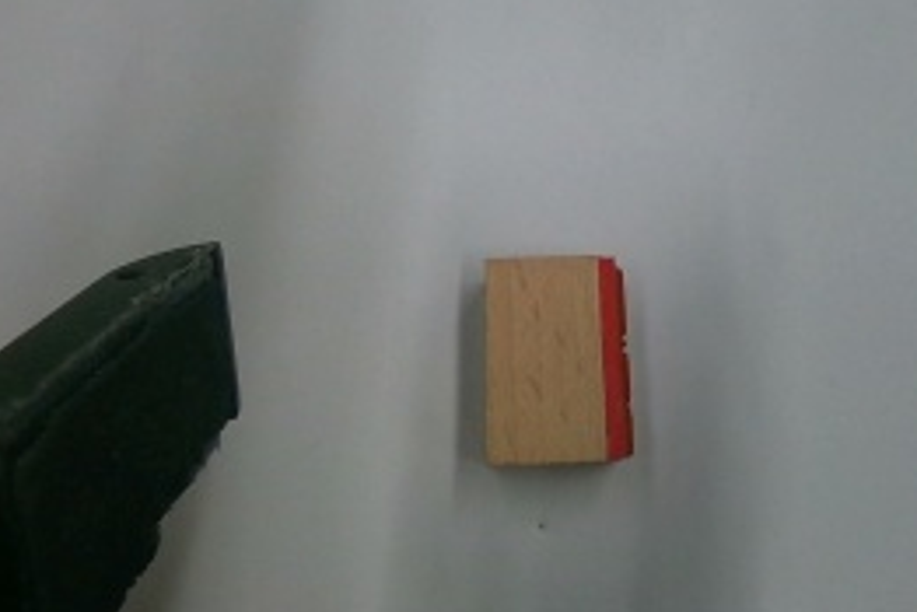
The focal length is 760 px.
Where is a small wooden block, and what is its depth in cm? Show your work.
Position in the image: (558, 414)
Endpoints: (560, 257), (560, 463)
Span in the image = 463 - 257 = 206 px
Real span ≈ 3.5 cm
Distance = focal length * real span / span in the image = 760 * 3.5 / 206 = 12.9 cm
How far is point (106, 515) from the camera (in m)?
0.064
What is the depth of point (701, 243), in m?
0.154
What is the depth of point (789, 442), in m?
0.142
